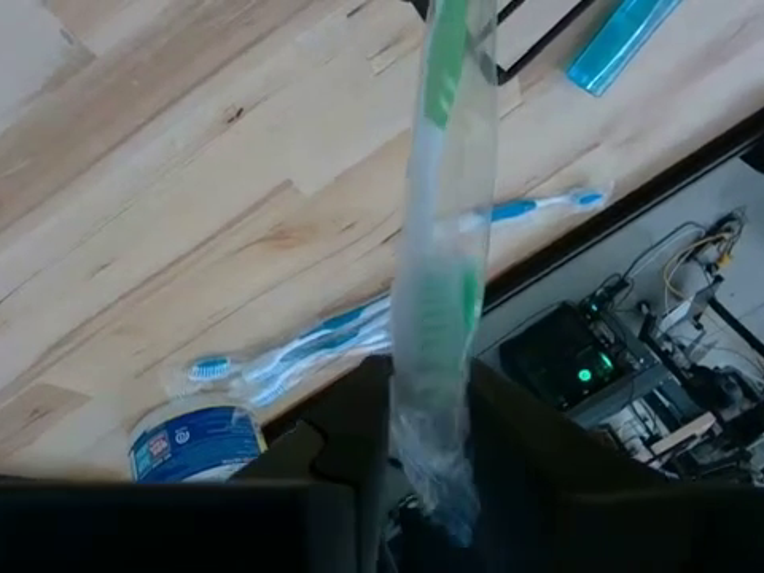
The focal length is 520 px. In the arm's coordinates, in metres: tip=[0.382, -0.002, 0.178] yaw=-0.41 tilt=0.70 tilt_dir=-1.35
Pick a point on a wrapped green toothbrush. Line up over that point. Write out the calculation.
Wrapped green toothbrush: at (448, 257)
Spot straight below the gripper: (198, 12)
Offset right in the picture ~ 0.007 m
Offset up in the picture ~ 0.026 m (measured parallel to the ground, though from here the point appears below the landing spot)
Picture right, in the arm's axes = (cos(yaw), sin(yaw)) = (cos(-0.41), sin(-0.41)) = (0.917, -0.399)
Picture up, in the arm's axes = (-sin(yaw), cos(yaw)) = (0.399, 0.917)
Move = offset right * picture right + offset up * picture up = 0.007 * (0.917, -0.399) + 0.026 * (0.399, 0.917) = (0.017, 0.021) m
Target = tip + move = (0.382, -0.002) + (0.017, 0.021) = (0.399, 0.019) m
Length of the move = sqrt(0.017**2 + 0.021**2) = 0.027 m
Lined up before moving (within 0.02 m)? 0.027 >= 0.02, so no
